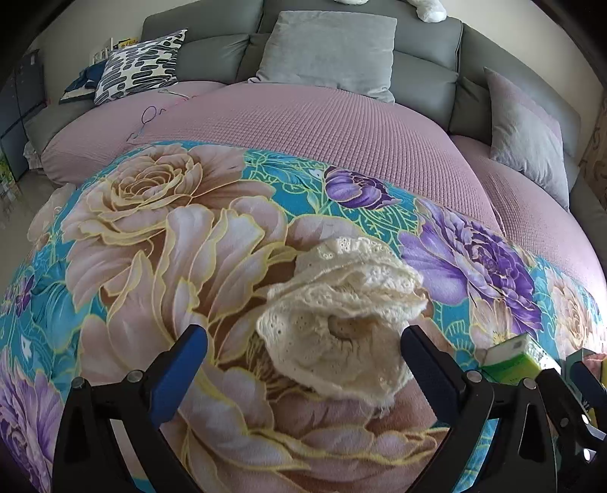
From where the picture was taken, the point at (x=429, y=351) is about 0.079 m away.
The estimated depth of the point at (x=328, y=432) from the camera is 0.101 m.
The point at (x=445, y=118) sits 0.575 m from the camera.
Along the camera's viewing axis, the point at (x=243, y=73) is 0.646 m out.
The distance of the point at (x=446, y=313) from the point at (x=445, y=118) is about 0.778 m.
Measured from the camera, the point at (x=249, y=132) is 0.294 m away.
The distance from the camera to the point at (x=446, y=313) is 0.152 m.
The direct distance between the point at (x=429, y=351) and the point at (x=328, y=432) works out to 0.071 m.
